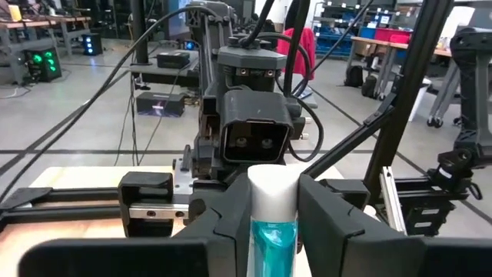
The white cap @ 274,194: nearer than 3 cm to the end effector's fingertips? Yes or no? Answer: yes
